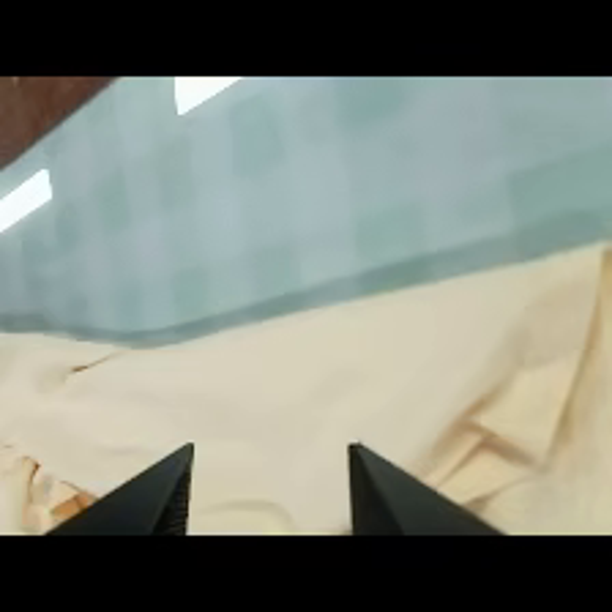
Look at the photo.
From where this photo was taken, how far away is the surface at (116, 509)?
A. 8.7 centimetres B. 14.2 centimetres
B.
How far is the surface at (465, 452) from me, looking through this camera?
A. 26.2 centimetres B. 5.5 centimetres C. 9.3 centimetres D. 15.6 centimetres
A.
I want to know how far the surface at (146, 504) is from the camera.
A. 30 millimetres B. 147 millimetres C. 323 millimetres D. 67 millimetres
B.
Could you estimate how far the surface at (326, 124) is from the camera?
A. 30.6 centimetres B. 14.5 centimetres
A.
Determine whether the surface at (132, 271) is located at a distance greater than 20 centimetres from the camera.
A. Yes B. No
A.
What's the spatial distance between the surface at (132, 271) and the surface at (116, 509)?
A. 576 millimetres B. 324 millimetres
B.
